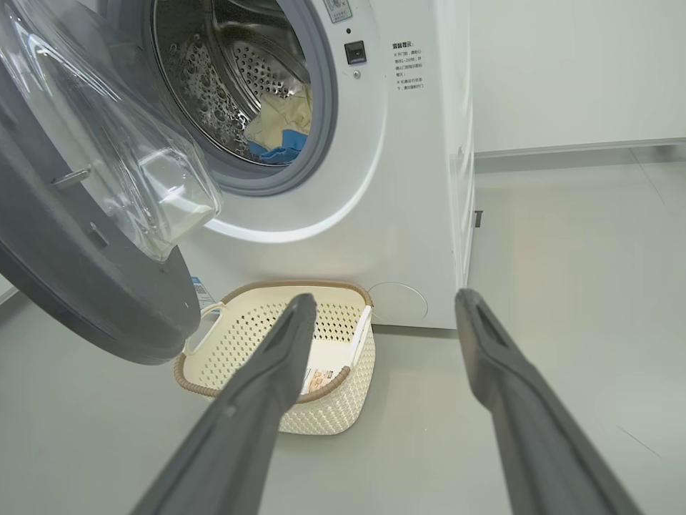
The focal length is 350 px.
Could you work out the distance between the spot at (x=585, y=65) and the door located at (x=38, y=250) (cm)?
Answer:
109.3 centimeters.
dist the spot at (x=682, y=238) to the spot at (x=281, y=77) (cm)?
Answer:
91.5 centimeters.
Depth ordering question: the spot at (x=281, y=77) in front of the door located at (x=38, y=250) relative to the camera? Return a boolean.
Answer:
False
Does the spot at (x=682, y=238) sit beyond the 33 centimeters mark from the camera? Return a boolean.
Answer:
True
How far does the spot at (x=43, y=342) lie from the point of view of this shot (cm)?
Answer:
98.6 centimeters.
